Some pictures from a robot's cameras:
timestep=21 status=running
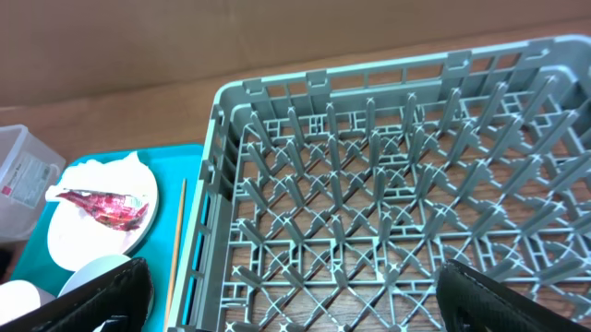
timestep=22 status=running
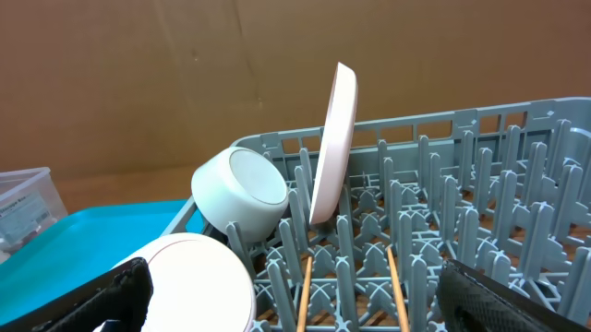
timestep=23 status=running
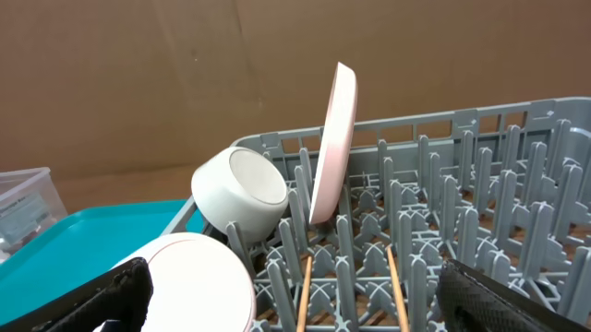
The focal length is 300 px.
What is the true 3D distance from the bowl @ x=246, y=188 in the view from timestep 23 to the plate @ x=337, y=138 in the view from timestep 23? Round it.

It comes to 11 cm.

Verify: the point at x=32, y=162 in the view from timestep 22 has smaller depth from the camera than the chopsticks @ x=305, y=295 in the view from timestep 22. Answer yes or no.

No

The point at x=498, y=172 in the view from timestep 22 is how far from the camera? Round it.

Looks like 44 cm.

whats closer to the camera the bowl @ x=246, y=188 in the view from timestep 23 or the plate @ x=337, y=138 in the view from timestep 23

Pretty sure it's the plate.

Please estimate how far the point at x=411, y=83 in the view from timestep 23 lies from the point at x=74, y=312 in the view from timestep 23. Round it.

It comes to 59 cm.

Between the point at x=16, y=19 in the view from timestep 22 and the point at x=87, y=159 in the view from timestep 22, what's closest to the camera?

The closer one is the point at x=16, y=19 in the view from timestep 22.

